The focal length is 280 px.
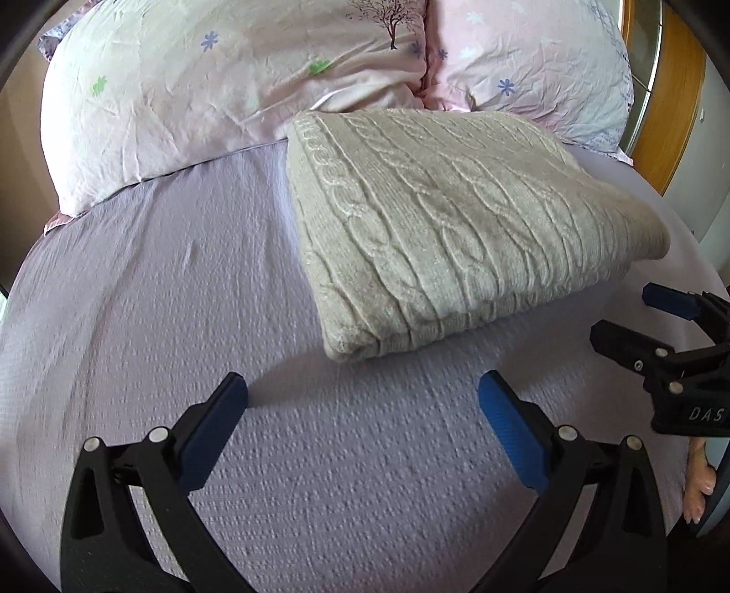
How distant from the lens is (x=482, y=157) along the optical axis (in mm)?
121

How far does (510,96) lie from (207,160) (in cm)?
37.7

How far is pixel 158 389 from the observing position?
0.344ft

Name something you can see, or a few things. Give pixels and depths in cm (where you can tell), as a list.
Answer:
- lilac textured sheet [137,292]: 14.2 cm
- wooden headboard [675,91]

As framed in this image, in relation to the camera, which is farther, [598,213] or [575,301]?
[575,301]

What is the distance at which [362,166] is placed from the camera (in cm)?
11.4

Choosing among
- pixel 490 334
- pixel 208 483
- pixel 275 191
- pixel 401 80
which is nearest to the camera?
pixel 208 483

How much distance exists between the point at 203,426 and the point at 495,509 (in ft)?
0.37

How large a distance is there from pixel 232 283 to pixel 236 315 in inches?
0.87

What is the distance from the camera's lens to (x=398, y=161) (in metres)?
0.11

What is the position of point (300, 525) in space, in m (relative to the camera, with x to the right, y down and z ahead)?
(-0.024, 0.084, 0.078)

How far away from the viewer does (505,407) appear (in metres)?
0.08

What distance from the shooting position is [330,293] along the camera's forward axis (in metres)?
0.10

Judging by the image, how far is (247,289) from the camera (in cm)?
14.1

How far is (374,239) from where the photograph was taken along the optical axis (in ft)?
0.33

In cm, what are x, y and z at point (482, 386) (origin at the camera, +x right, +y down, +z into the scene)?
(4.8, 3.6, 10.4)

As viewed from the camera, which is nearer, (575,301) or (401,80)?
(575,301)

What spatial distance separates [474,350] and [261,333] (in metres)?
0.10
